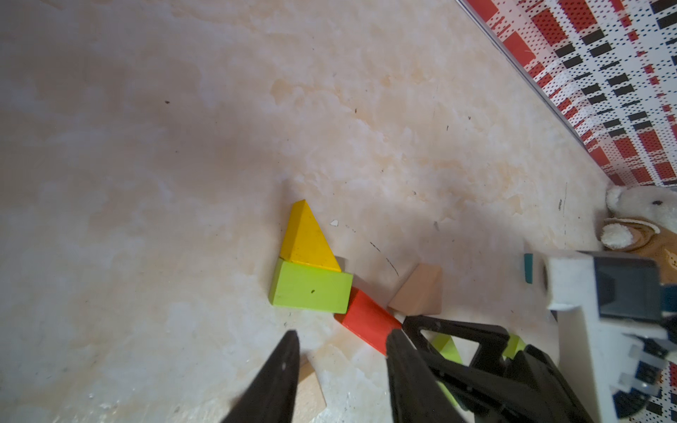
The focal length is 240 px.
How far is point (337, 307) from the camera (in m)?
0.186
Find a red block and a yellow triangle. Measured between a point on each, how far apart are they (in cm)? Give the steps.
Red block: pixel (367, 320), depth ≈ 19.6 cm
Yellow triangle: pixel (306, 249), depth ≈ 16.3 cm
Difference across the image ≈ 7.6 cm
Depth difference = 19.6 − 16.3 = 3.3 cm
Straight-line distance = √(difference across the image² + depth difference²) = √(7.6² + 3.3²) = 8.3 cm
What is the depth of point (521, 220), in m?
0.350
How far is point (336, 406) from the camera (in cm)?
19.5
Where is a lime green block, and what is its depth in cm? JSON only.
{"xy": [311, 288], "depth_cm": 17.8}
